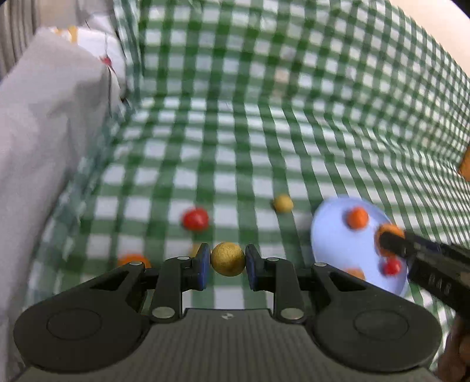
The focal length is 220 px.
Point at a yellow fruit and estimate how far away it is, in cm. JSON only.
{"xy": [283, 203], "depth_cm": 31.7}
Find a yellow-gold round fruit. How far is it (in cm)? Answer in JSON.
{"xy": [228, 258], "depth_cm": 13.7}
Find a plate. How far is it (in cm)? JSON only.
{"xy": [335, 244], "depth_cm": 29.5}
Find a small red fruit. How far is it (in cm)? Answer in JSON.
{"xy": [392, 266], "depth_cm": 25.8}
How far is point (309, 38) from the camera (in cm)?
37.8
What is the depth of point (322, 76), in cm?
44.5
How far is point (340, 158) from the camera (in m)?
0.425
